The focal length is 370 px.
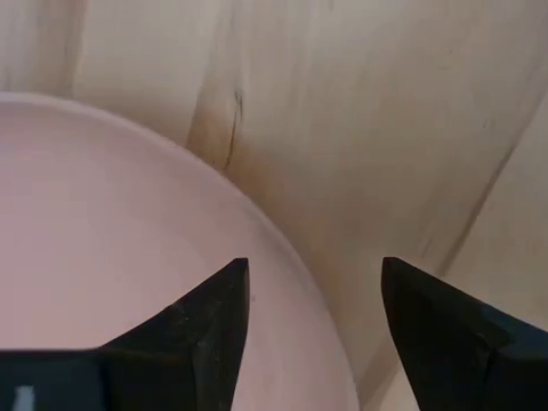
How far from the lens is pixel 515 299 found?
112 millimetres

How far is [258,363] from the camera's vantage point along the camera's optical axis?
13.0 centimetres

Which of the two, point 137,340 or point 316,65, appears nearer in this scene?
point 137,340

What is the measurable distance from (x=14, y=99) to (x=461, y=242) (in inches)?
5.50

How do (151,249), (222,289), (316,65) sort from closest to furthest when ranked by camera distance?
(222,289), (316,65), (151,249)

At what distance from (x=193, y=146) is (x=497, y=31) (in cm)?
9.0

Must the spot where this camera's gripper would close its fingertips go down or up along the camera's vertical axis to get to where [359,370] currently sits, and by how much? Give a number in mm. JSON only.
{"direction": "down", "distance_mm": 39}

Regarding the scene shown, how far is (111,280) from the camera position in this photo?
0.131 metres

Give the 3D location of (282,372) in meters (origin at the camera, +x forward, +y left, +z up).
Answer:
(0.128, -0.003, -0.058)

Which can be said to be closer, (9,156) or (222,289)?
(222,289)

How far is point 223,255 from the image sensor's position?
0.392ft

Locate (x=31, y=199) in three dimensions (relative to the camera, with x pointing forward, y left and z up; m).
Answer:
(0.126, 0.082, 0.002)

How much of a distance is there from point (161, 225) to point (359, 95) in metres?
0.073

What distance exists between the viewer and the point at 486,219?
0.106 metres

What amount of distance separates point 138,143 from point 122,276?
0.049 m

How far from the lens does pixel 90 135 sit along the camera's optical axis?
0.112 meters

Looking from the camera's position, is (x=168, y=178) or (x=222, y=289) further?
(x=168, y=178)

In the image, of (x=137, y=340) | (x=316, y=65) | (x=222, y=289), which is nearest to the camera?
(x=137, y=340)

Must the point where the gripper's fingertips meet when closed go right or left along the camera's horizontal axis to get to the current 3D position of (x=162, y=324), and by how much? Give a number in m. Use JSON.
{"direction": "left", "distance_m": 0.034}

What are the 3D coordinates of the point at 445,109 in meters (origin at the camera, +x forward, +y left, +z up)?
(0.100, -0.048, 0.027)

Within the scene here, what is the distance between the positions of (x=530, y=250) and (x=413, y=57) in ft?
0.219

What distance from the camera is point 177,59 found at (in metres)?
0.109

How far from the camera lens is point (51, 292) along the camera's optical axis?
13.7 centimetres

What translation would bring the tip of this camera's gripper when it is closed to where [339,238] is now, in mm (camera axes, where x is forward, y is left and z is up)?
(7, -7, 9)

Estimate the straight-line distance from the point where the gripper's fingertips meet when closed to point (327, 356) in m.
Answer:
0.033

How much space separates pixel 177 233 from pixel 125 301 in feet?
0.118

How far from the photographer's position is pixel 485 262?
0.110 m
